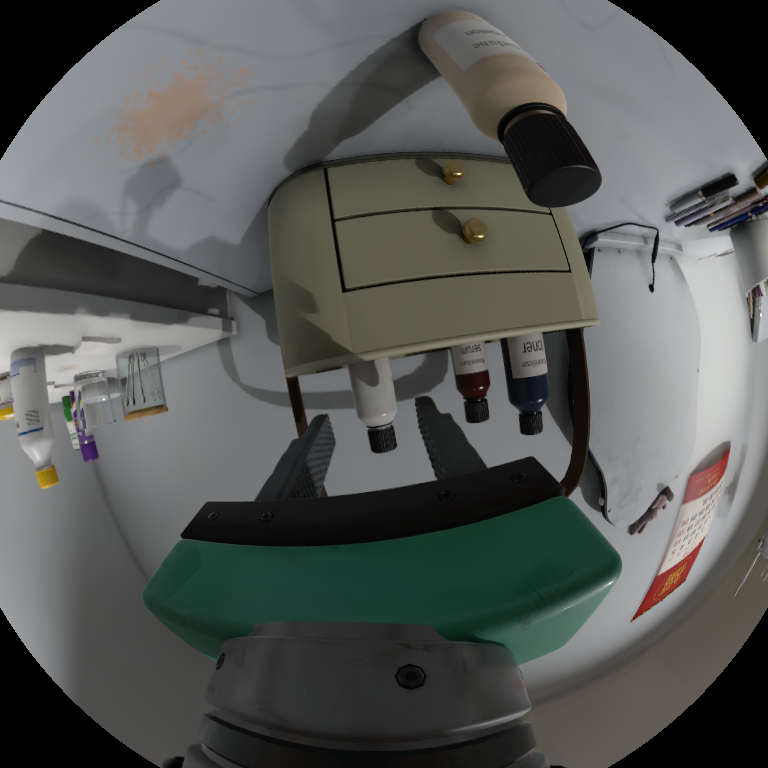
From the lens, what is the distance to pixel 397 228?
0.134 meters

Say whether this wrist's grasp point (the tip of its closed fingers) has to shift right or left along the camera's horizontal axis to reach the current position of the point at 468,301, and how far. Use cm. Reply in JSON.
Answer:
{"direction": "right", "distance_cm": 5.4}

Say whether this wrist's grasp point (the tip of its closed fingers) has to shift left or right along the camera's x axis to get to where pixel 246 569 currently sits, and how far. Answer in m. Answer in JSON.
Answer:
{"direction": "left", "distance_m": 0.024}

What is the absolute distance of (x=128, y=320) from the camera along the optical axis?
0.550 feet

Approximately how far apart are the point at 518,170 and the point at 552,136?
0.050 ft

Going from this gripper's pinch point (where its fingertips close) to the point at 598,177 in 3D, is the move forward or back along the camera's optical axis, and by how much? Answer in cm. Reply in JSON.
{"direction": "back", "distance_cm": 14.6}

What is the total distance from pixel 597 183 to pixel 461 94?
5.0cm

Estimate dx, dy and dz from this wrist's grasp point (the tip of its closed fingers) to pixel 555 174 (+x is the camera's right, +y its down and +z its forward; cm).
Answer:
(4.8, -7.6, -14.3)

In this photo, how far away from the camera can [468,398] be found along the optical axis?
9.56 inches

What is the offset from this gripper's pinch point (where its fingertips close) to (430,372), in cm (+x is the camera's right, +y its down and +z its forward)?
(6.9, -4.1, 17.2)

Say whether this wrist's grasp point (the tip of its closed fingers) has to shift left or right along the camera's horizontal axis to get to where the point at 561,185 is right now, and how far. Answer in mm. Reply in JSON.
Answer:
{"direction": "right", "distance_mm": 53}

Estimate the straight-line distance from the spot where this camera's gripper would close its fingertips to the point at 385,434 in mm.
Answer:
46

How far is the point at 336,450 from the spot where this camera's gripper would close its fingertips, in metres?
0.214

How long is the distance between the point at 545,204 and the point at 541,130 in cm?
2.3

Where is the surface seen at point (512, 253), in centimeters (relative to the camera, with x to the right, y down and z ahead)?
(7.9, -8.0, 13.8)

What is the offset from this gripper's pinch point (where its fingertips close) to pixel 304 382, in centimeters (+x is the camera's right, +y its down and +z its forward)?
(-10.7, -2.8, 18.7)

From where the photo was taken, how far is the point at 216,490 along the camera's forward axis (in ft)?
1.329

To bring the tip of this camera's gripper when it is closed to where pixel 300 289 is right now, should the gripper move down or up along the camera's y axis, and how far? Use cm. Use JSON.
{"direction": "up", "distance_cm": 7.9}

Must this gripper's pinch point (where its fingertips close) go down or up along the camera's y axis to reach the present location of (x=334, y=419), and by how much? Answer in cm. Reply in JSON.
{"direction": "down", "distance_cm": 2.4}

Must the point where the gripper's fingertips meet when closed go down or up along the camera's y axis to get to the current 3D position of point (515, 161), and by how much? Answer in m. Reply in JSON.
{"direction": "up", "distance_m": 0.086}
